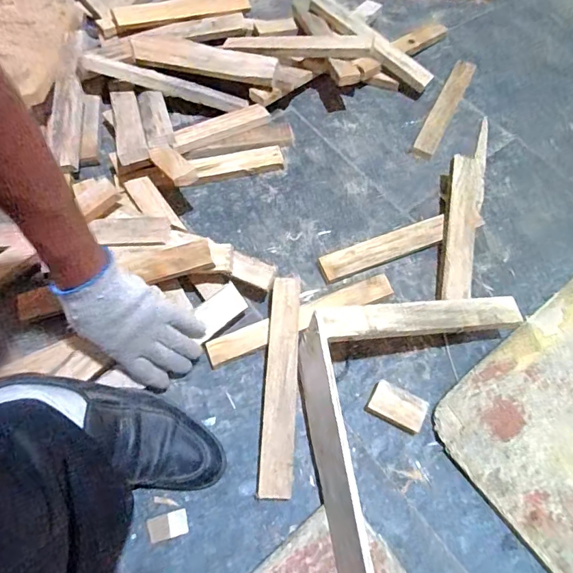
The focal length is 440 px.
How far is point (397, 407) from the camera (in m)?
0.56
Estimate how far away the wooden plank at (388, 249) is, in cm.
69.3
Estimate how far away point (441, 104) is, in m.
0.83
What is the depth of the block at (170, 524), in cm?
50.6
